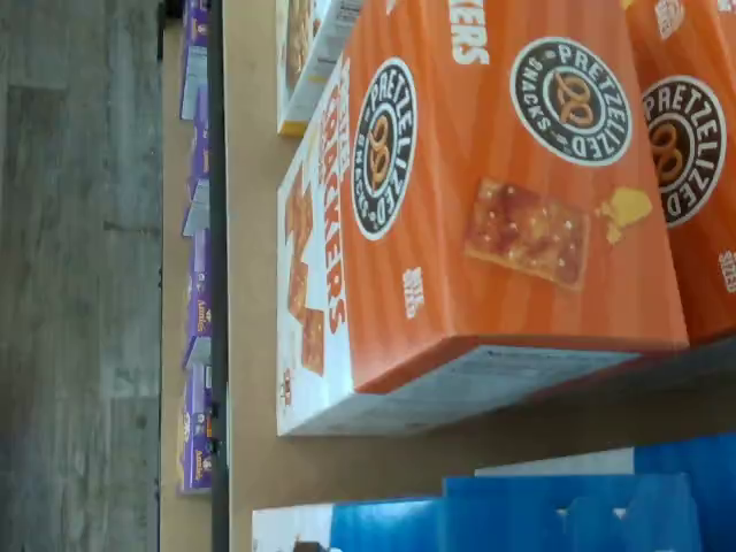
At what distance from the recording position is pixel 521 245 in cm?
17.7

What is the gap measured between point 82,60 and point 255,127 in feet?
3.00

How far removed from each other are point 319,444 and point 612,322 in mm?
212

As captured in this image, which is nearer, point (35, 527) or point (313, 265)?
point (313, 265)

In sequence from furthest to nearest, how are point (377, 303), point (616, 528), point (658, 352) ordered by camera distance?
1. point (377, 303)
2. point (658, 352)
3. point (616, 528)

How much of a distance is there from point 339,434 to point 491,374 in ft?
0.50

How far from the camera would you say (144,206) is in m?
1.12

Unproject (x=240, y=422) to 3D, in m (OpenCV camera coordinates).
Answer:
(-0.069, 0.067, 0.348)

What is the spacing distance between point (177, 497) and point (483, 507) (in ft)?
2.86

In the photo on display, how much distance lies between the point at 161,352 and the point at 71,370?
5.02 inches

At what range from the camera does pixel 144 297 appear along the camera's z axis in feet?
3.52

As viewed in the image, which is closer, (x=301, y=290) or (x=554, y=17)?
(x=554, y=17)

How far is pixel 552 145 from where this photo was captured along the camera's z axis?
0.626 feet

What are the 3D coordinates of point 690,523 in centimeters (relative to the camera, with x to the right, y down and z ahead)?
(7.3, 5.5, 16.3)

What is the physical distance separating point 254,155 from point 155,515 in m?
0.74

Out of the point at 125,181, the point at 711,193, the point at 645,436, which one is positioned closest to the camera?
the point at 711,193

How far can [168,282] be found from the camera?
40.55 inches

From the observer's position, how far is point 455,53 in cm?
19.4

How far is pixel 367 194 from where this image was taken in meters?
0.23

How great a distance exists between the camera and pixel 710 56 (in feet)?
0.81

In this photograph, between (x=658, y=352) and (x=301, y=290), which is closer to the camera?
(x=658, y=352)

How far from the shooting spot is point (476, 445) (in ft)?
1.25

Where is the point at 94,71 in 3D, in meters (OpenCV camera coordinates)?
(-0.472, -0.361, 1.166)
